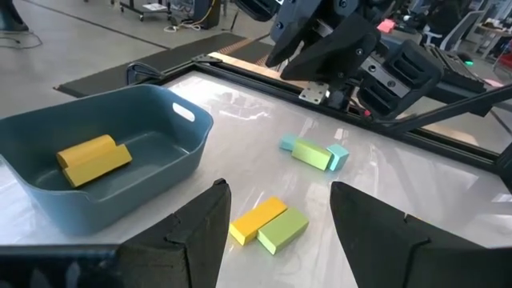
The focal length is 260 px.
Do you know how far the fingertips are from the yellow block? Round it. 30cm.
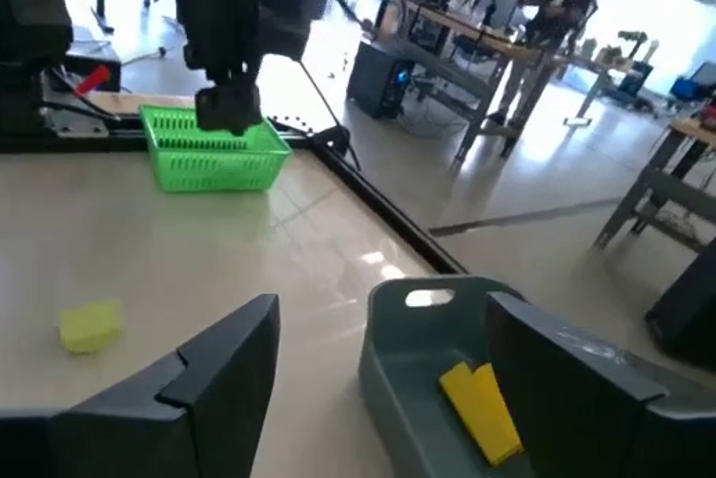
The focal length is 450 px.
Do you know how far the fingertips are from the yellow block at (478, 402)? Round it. 27cm.
